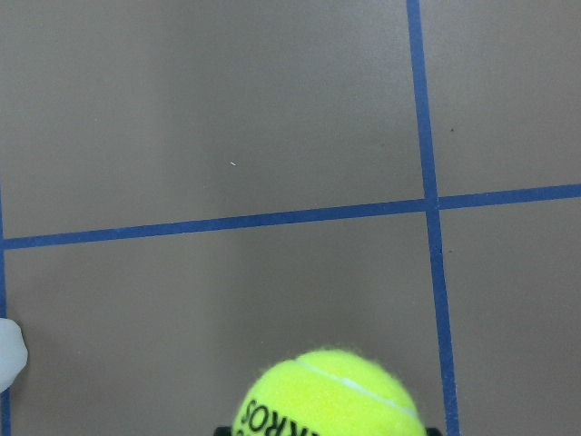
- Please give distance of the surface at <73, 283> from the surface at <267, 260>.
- 7 inches
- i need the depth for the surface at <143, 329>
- 15 inches
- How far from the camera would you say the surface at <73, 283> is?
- 15 inches
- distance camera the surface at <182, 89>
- 15 inches
